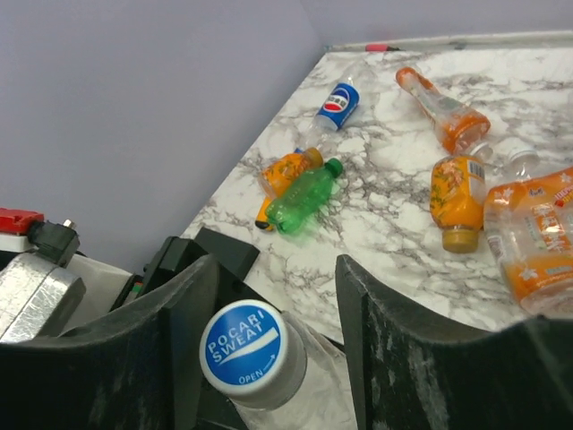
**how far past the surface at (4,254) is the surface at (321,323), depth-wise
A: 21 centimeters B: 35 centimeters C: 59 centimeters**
B: 35 centimeters

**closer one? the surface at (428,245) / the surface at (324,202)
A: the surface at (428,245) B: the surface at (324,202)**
A: the surface at (428,245)

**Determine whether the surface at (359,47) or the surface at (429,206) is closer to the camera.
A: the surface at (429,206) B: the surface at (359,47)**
A: the surface at (429,206)

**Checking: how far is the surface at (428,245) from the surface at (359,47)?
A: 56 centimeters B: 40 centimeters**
A: 56 centimeters

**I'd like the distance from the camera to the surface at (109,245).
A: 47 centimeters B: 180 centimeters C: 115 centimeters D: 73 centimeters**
D: 73 centimeters

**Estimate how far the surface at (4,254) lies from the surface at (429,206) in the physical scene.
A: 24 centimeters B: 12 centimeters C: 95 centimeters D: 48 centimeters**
D: 48 centimeters

